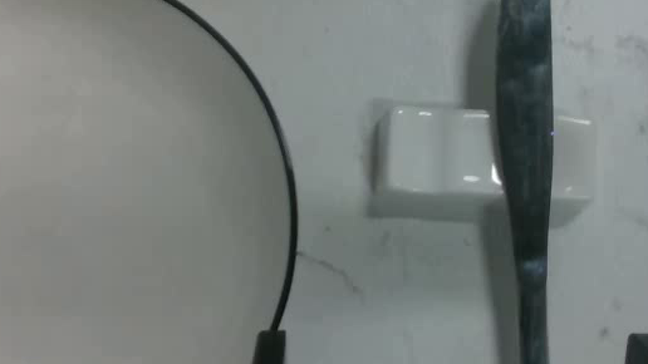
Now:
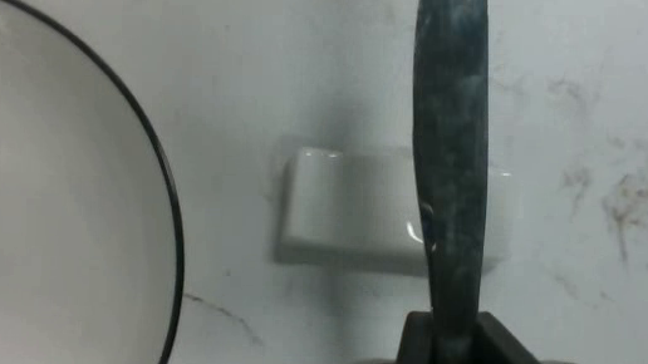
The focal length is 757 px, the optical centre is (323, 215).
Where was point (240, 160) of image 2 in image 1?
[333, 123]
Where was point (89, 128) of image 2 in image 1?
[195, 99]
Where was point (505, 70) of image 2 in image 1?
[576, 30]
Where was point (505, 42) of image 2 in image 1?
[574, 4]
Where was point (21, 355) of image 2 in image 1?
[143, 310]
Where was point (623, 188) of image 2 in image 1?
out of view
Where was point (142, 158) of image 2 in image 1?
[246, 123]
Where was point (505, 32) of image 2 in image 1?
out of view
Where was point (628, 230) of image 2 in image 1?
out of view
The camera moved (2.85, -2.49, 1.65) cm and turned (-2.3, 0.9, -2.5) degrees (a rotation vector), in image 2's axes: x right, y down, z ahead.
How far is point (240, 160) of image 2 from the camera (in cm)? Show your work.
In image 1: (333, 123)
Lens distortion: small
Without the rotation = (333, 123) rotated by (2.3, -0.9, 2.5) degrees = (326, 92)
Disparity in x = 326 - 240 = 86 px
Pixels from centre = 326 - 323 = 3 px
Depth = (focal length * move right - pixels from centre * move ahead) / disparity = (757 * 2.85 - 3 * 1.65) / 86 = (2157.45 - 4.95) / 86 = 2152.5 / 86 = 25.0 cm
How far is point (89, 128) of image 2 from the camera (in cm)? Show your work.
In image 1: (195, 99)
Lens distortion: small
Without the rotation = (195, 99) rotated by (2.3, -0.9, 2.5) degrees = (188, 62)
Disparity in x = 188 - 89 = 99 px
Pixels from centre = 188 - 323 = -135 px
Depth = (focal length * move right - pixels from centre * move ahead) / disparity = (757 * 2.85 - (-135) * 1.65) / 99 = (2157.45 - (-222.75)) / 99 = 2380.2 / 99 = 24.0 cm
